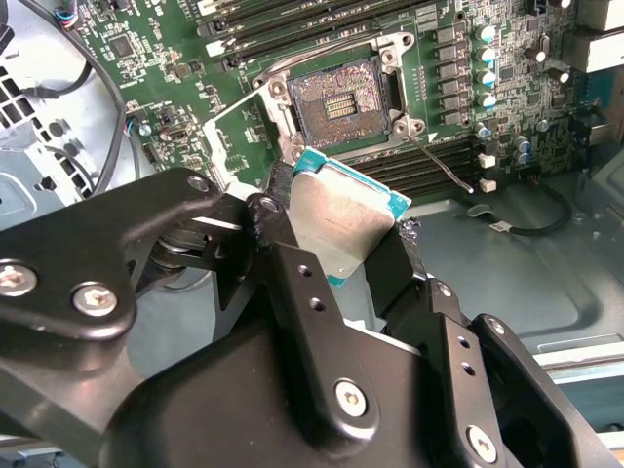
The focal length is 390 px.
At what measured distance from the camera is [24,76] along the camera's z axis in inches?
9.85

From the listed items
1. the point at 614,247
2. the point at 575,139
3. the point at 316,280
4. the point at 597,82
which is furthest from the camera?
the point at 575,139

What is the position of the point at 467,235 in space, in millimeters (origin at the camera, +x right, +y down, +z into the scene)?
(108, 2, 265)

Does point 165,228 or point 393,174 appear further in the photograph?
point 393,174

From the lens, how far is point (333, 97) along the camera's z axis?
9.80 inches

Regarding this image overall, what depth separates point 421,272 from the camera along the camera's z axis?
125 millimetres

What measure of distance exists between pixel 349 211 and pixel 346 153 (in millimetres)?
143

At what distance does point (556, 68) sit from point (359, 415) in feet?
0.859

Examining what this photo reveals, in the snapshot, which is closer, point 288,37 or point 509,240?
point 288,37

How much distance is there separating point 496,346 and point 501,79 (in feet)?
0.664

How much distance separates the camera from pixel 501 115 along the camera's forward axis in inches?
10.08

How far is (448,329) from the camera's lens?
0.318ft

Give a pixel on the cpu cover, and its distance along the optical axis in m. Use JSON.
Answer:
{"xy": [232, 136], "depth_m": 0.269}

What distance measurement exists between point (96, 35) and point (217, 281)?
0.207 m

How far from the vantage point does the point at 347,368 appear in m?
0.069

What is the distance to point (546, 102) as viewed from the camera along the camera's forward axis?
0.250 m

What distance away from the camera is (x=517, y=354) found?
0.100 m

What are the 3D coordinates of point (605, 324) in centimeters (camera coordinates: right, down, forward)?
(14.2, 4.4, 18.4)
